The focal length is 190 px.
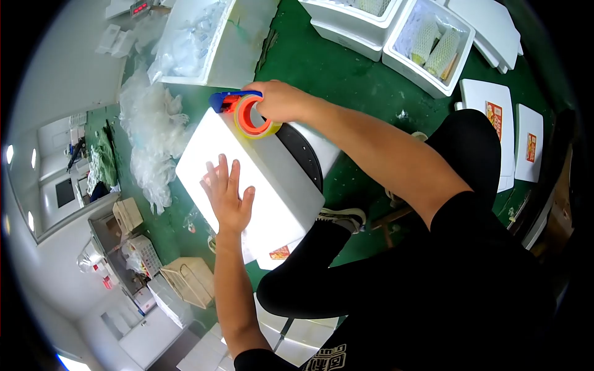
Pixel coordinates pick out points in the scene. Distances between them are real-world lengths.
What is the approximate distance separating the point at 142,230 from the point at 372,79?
2.857m

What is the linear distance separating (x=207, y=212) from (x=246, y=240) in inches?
5.36

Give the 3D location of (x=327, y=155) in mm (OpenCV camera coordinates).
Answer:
(87, -80, 506)

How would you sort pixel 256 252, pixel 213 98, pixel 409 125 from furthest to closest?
pixel 409 125 → pixel 256 252 → pixel 213 98

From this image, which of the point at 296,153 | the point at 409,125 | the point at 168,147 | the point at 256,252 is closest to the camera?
the point at 256,252

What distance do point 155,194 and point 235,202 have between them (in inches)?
50.81

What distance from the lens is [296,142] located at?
0.491 metres

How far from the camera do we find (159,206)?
4.029 ft

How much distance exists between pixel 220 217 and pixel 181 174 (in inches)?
7.81

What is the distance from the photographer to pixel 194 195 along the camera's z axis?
473mm

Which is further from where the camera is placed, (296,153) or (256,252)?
(296,153)

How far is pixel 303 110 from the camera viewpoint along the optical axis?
269mm

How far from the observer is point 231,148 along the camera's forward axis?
14.77 inches

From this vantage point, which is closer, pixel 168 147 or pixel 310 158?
pixel 310 158

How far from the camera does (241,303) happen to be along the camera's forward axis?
1.024 feet

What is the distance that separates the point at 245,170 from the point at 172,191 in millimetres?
1237

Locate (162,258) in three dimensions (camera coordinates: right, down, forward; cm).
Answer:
(-184.1, 101.7, 204.3)

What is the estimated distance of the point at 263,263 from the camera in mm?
1019

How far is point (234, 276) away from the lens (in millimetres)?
338

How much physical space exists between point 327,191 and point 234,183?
0.508 metres

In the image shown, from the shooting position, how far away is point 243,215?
1.278 feet

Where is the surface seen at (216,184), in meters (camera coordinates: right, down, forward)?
(-0.178, -0.002, 0.408)

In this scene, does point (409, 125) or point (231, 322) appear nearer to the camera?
point (231, 322)
